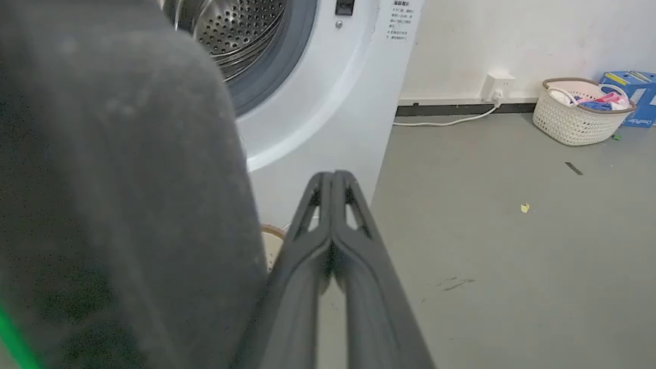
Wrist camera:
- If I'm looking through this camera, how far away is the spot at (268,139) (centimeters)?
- About 52.0 cm
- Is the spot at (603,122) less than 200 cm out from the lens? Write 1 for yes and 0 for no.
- 1
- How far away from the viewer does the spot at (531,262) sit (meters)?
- About 0.799 m
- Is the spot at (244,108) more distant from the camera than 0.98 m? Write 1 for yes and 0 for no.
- 0
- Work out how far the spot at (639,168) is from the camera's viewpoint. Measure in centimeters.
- About 114.2 cm
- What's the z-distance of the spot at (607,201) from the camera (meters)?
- About 0.990 m
